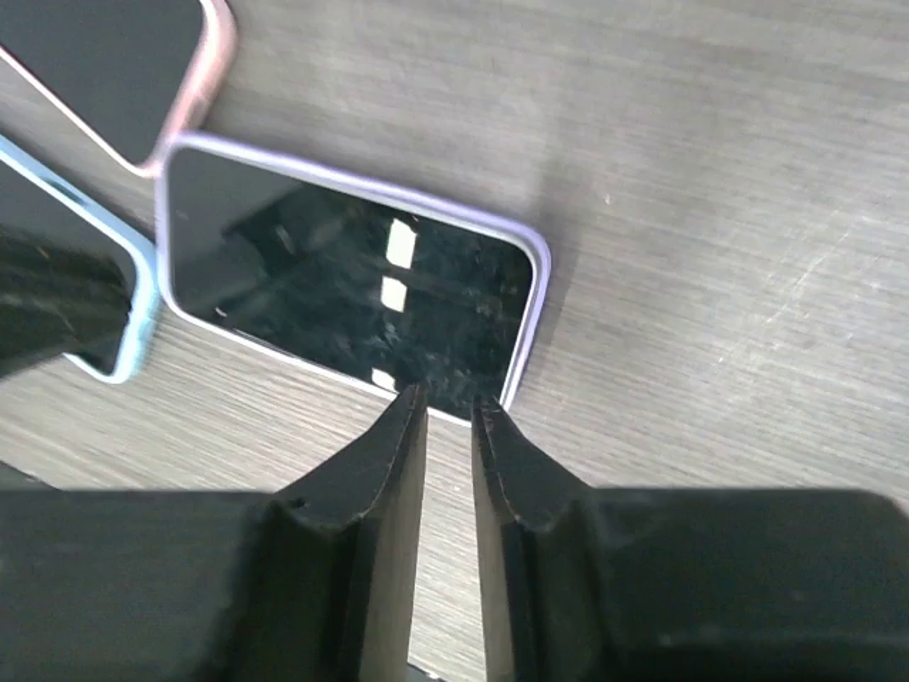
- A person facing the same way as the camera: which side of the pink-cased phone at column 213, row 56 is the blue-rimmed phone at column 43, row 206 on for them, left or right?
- Left
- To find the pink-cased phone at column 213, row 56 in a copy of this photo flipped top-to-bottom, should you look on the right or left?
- Left
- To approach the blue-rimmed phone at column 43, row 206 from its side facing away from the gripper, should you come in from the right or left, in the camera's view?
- Left
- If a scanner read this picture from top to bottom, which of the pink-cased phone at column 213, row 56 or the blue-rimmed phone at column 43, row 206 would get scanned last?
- The blue-rimmed phone
